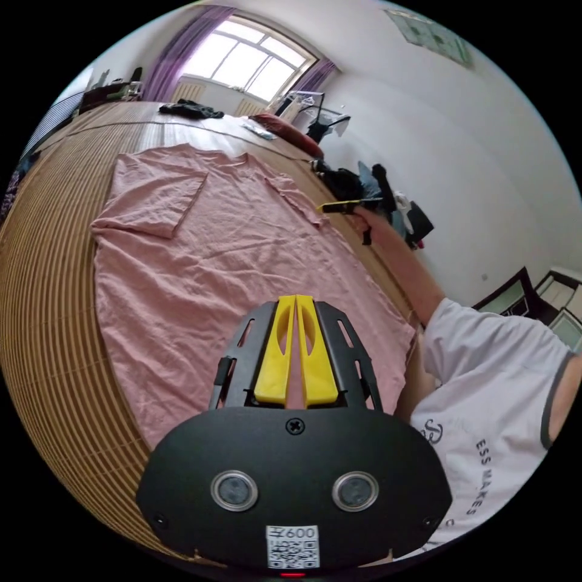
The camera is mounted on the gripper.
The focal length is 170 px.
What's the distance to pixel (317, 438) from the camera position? Looks like 43 millimetres.
